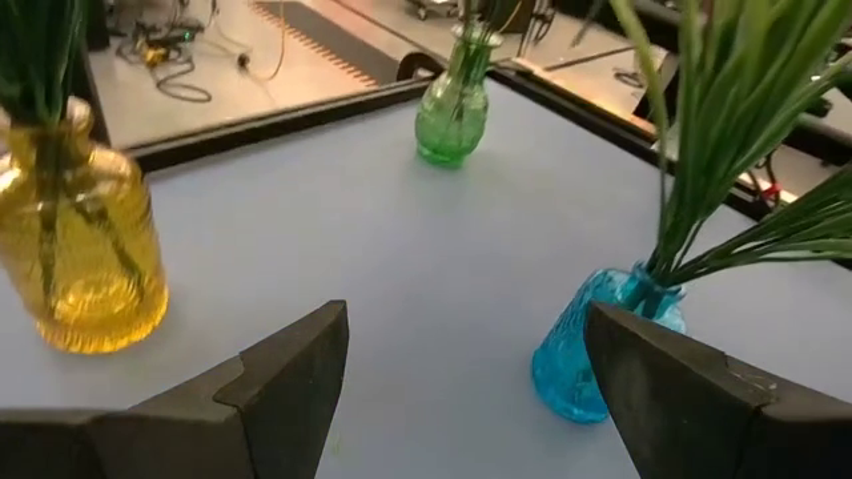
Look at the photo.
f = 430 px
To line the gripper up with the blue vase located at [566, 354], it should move 0.074 m to the right and 0.100 m down.
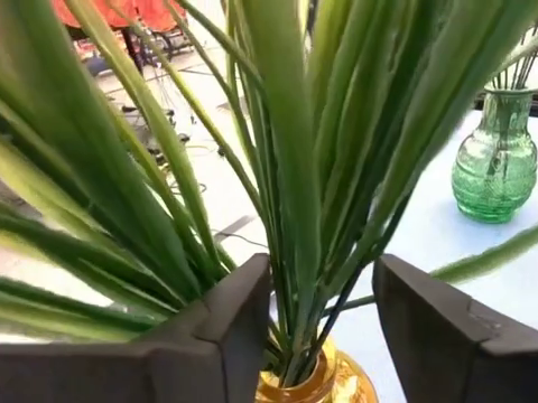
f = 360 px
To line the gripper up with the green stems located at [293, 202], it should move 0.009 m to the left and 0.025 m up.
